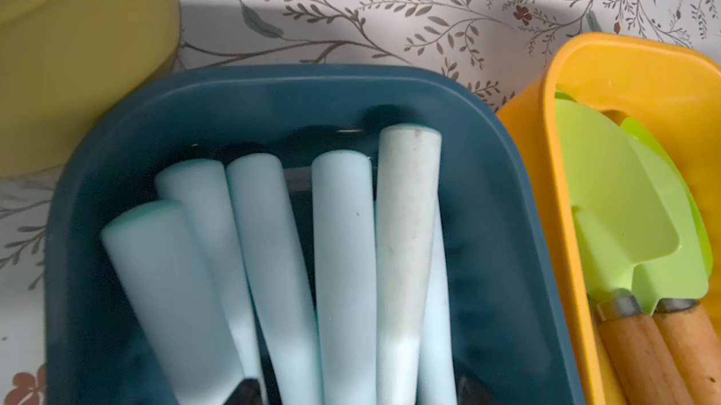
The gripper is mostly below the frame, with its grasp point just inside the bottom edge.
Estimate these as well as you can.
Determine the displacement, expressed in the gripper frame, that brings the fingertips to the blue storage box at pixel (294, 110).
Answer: It's 24 mm left, 44 mm up and 80 mm forward in the gripper's frame.
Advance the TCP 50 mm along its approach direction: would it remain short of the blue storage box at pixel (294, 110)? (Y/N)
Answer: Y.
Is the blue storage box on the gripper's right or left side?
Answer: Going by the photo, left.
